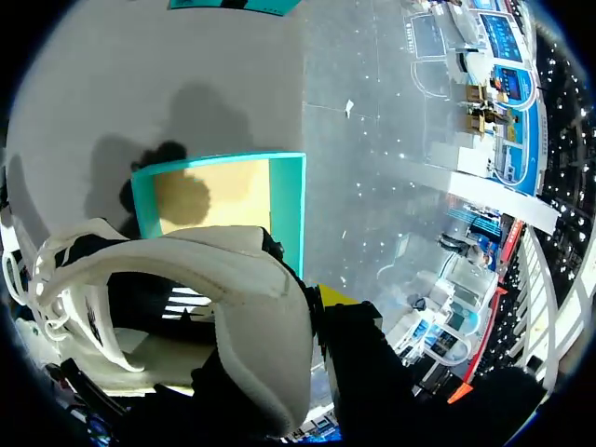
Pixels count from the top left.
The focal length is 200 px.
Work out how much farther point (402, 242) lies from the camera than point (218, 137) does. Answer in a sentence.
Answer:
Point (402, 242) sits 2.18 metres further back.
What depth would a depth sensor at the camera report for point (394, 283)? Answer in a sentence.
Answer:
It's 2.88 metres away.
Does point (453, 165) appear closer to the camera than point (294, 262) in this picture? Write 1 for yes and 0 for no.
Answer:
0
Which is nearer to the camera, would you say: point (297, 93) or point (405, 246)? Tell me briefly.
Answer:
Closer: point (297, 93)
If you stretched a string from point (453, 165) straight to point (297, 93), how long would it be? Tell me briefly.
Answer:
Best guess: 4.03 metres.
